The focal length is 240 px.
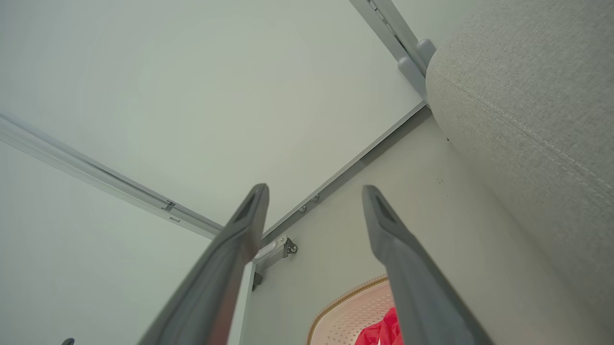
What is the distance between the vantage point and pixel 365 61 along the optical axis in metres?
0.676

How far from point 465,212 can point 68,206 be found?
3.539 ft

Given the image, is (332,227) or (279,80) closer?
(279,80)

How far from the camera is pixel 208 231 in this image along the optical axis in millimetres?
991

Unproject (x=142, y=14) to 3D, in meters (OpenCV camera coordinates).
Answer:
(-0.423, -0.411, 0.589)

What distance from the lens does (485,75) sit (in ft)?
0.885

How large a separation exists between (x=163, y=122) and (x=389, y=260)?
0.870 metres

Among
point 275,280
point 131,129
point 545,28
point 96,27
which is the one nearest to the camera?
point 545,28

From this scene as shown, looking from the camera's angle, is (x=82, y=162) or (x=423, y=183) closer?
(x=423, y=183)

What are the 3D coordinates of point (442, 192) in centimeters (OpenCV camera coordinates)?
(35.5, 5.2, 60.9)

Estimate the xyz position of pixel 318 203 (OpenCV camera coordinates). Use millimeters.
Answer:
(55, 139, 1033)

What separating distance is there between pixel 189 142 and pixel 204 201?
27.7 cm

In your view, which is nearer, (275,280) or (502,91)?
(502,91)

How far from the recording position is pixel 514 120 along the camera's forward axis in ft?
0.741

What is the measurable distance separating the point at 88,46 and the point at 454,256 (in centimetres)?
107.7

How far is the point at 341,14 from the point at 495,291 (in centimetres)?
71.0

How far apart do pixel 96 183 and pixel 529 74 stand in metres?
1.073

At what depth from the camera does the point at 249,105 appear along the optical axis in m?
0.744

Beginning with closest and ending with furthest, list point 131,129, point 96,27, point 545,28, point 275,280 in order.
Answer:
point 545,28
point 96,27
point 131,129
point 275,280

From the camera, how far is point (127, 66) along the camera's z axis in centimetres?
66.1

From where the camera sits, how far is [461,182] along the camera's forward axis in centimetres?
57.9

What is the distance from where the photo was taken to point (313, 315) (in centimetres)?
71.7

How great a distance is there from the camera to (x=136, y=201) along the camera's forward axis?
32.35 inches
